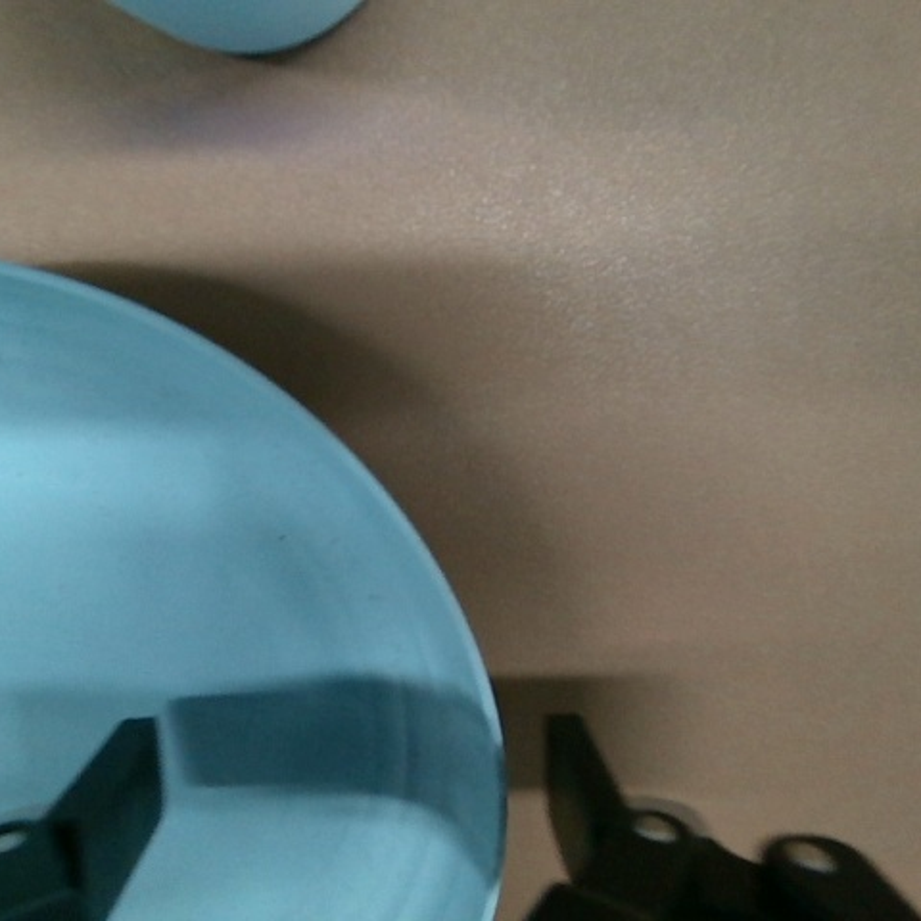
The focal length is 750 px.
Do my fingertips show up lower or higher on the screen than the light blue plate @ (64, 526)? lower
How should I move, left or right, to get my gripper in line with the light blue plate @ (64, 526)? left
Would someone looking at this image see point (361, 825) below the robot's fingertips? yes
